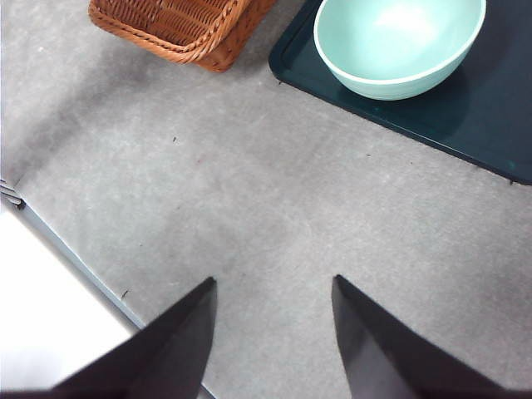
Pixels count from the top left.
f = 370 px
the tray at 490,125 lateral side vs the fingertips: right
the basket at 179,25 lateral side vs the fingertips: left
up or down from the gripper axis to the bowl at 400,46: up
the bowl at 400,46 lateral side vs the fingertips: right
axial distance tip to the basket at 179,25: 36 centimeters
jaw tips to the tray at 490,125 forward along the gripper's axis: 18 centimeters
